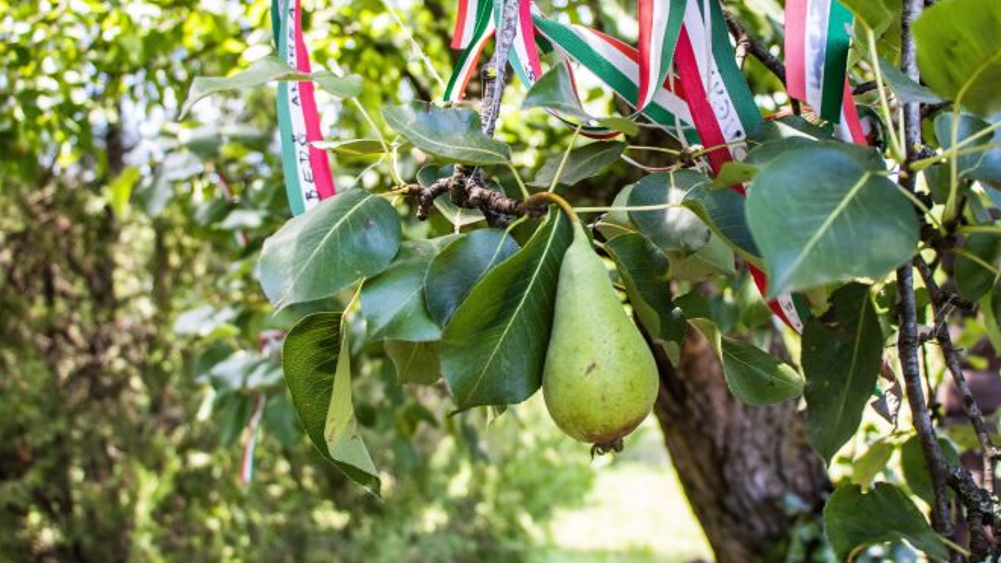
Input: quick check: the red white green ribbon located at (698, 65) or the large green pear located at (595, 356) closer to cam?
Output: The large green pear is closer.
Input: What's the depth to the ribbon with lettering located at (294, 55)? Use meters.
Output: Its depth is about 0.664m.
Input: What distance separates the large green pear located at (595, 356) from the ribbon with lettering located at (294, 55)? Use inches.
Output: It's about 10.3in.
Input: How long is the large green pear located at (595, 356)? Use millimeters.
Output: close to 83mm
